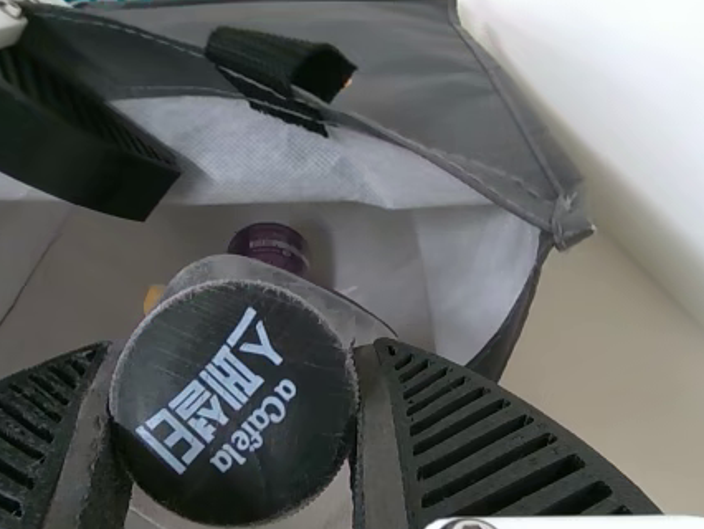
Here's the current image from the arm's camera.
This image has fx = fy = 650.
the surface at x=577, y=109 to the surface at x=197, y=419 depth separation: 36.6cm
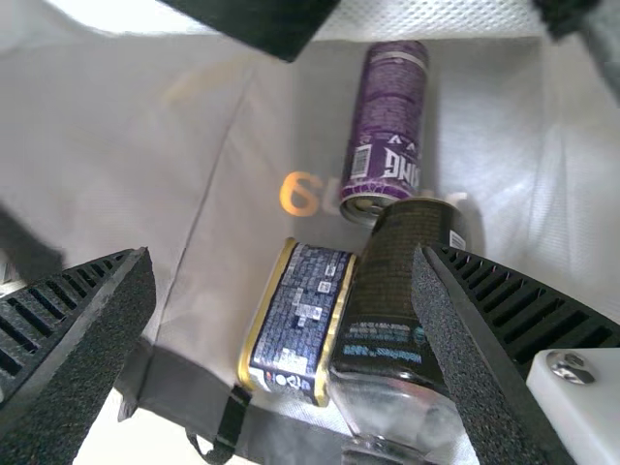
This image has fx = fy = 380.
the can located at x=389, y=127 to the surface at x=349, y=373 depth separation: 6.6cm
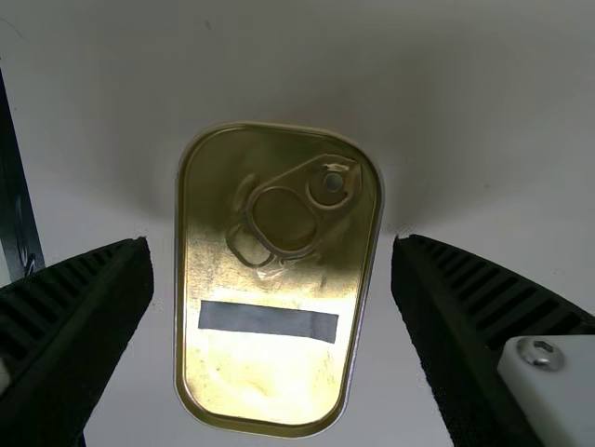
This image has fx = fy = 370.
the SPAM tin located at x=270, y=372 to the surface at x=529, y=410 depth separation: 6.3cm
